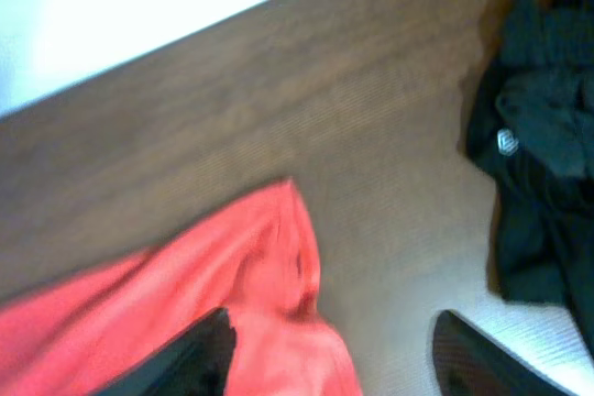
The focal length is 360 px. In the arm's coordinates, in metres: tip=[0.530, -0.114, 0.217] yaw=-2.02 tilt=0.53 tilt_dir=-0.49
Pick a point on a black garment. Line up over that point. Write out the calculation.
Black garment: pixel (578, 139)
Where the gripper would land: (326, 260)
Gap right in the picture ≈ 0.211 m
Gap up in the picture ≈ 0.104 m
Picture right, in the arm's axes = (cos(yaw), sin(yaw)) = (cos(-2.02), sin(-2.02)) = (-0.434, -0.901)
Picture up, in the arm's axes = (-sin(yaw), cos(yaw)) = (0.901, -0.434)
Move = gap right * picture right + gap up * picture up = 0.211 * (-0.434, -0.901) + 0.104 * (0.901, -0.434) = (0.002, -0.235) m
Goal = tip + move = (0.530, -0.114) + (0.002, -0.235) = (0.532, -0.349) m
Distance to move = sqrt(0.002^2 + (-0.235)^2) = 0.235 m
Lined up before the move (within 0.02 m)? 0.235 >= 0.02, so no
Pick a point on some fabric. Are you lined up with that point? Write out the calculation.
Fabric: pixel (72, 336)
Where the gripper would land: (326, 260)
Gap right in the picture ≈ -0.224 m
Gap up in the picture ≈ -0.068 m
Picture right, in the arm's axes = (cos(yaw), sin(yaw)) = (cos(-2.02), sin(-2.02)) = (-0.434, -0.901)
Picture up, in the arm's axes = (-sin(yaw), cos(yaw)) = (0.901, -0.434)
Move = gap right * picture right + gap up * picture up = -0.224 * (-0.434, -0.901) + (-0.068) * (0.901, -0.434) = (0.036, 0.231) m
Goal = tip + move = (0.530, -0.114) + (0.036, 0.231) = (0.566, 0.117) m
Distance to move = sqrt(0.036^2 + 0.231^2) = 0.234 m
Lined up (within 0.02 m)? 0.234 >= 0.02, so no
